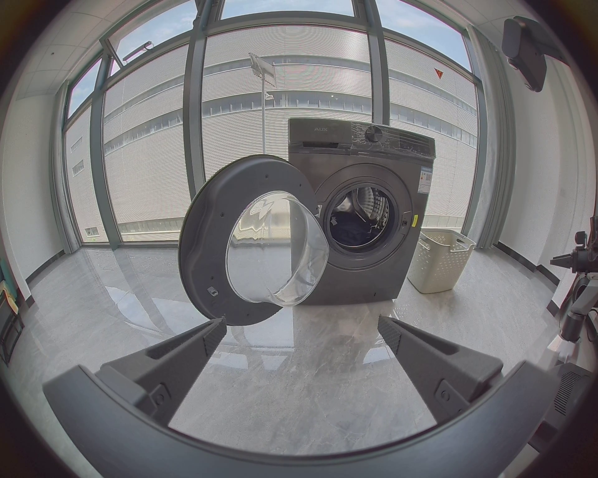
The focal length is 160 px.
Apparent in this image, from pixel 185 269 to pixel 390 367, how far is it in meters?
0.759

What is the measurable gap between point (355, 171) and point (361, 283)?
51.7 cm

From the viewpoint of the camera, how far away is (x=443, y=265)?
0.724 m

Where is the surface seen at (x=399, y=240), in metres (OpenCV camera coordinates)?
(0.451, 0.010, 0.648)

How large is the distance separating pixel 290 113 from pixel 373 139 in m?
0.908

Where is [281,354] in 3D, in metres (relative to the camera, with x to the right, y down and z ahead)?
(-0.070, 0.473, 0.565)

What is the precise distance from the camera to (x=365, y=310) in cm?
76.7

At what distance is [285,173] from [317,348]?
26.16 inches

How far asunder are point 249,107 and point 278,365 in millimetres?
1621

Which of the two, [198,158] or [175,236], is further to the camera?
[175,236]

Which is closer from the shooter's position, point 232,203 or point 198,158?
point 232,203

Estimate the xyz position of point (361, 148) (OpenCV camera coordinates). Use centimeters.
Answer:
(21.7, -30.8, 49.0)

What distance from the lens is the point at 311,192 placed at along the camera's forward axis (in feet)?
1.580

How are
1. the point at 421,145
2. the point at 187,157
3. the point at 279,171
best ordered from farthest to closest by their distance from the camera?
the point at 187,157, the point at 421,145, the point at 279,171

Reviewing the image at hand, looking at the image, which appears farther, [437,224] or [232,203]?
[437,224]

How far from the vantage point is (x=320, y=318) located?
0.738 meters

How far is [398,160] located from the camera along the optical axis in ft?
1.651

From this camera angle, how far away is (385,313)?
73.9 centimetres

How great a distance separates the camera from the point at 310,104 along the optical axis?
1.022m

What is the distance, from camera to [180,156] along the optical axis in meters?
1.104

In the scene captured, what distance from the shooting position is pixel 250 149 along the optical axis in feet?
3.801

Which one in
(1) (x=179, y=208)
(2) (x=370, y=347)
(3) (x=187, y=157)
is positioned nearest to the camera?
(2) (x=370, y=347)

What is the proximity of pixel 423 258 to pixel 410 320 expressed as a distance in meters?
0.367
